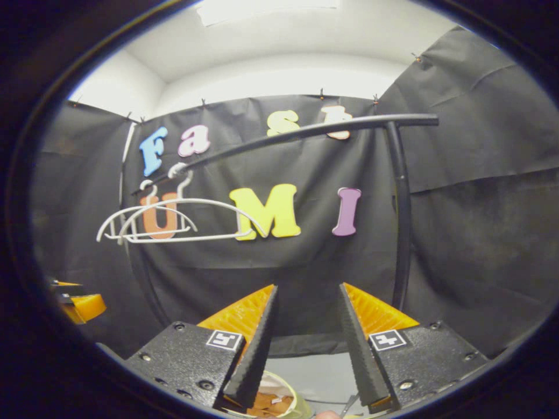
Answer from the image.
[request] Give an estimate of the distance between point (x=354, y=153) and point (x=209, y=269). Report lengths in inches. Roughly is fine.
[reply] Approx. 45 inches.
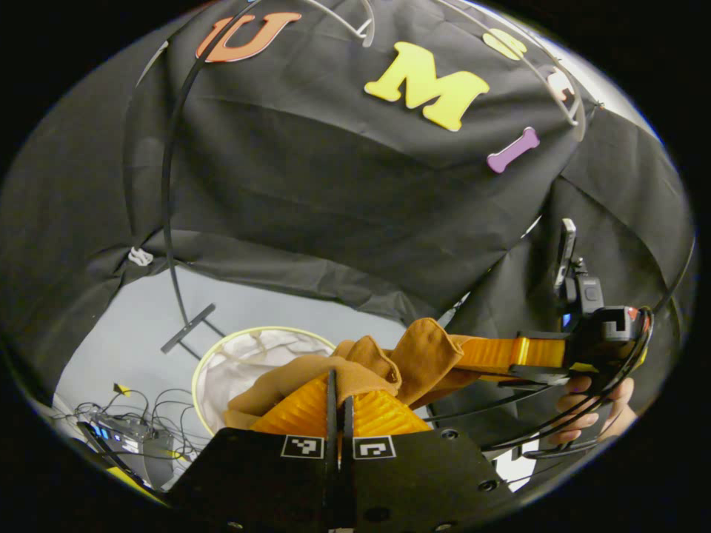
[request] Give an estimate of the distance between point (x=422, y=312) and point (x=410, y=155). Report lengths in inches. Roughly is fine.
[reply] Approx. 38 inches.
